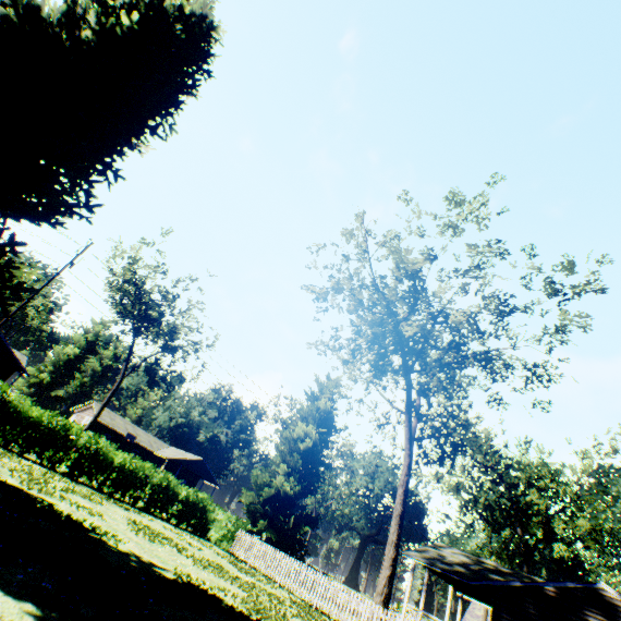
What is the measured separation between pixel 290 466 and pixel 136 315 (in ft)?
83.5

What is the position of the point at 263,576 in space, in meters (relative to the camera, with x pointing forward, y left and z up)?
(19.02, 2.54, -14.30)

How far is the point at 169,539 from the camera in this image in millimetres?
14409

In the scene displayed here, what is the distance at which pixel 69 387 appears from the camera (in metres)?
79.9

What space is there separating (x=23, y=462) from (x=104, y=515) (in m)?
5.50

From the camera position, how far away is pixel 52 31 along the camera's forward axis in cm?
1047

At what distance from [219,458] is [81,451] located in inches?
2163

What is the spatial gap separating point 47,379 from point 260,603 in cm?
7812

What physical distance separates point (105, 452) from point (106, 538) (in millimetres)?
11884

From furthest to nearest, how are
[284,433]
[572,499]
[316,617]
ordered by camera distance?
[572,499]
[284,433]
[316,617]

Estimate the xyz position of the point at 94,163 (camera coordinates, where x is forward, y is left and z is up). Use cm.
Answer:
(1246, 782, 530)

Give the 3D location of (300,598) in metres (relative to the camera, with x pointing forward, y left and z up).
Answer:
(18.12, 0.52, -14.71)

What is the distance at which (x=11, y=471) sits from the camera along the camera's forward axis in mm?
11506

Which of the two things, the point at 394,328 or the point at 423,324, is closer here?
the point at 423,324

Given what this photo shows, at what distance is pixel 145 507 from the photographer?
68.7 feet

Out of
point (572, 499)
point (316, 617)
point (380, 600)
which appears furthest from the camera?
point (572, 499)

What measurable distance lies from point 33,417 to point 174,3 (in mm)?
20875

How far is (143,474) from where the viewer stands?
21556mm

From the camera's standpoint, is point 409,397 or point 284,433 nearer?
point 409,397

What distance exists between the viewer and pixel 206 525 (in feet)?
76.7

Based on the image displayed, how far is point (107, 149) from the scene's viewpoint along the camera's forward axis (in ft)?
40.1

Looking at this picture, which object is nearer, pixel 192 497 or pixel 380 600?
pixel 380 600

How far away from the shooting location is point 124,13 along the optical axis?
11613 mm
